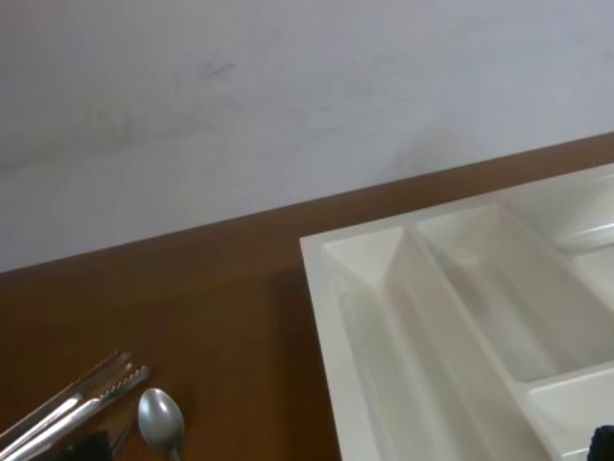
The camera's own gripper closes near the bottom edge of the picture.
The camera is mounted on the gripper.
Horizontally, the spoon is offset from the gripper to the left.
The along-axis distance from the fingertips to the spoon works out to 7.0 in.
